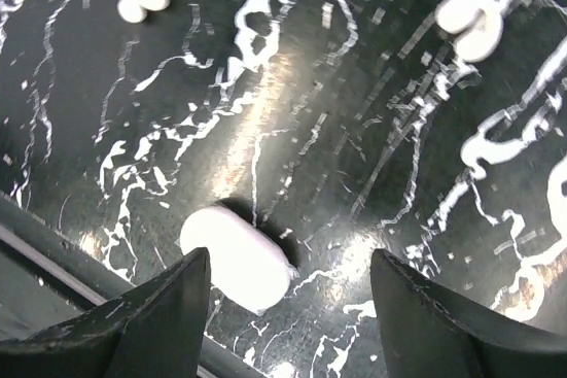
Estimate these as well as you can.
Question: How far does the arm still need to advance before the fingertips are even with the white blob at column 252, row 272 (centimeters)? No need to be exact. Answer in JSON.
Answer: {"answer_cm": 3}

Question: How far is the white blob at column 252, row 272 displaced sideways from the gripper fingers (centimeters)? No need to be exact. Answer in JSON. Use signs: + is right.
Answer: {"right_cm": -2}

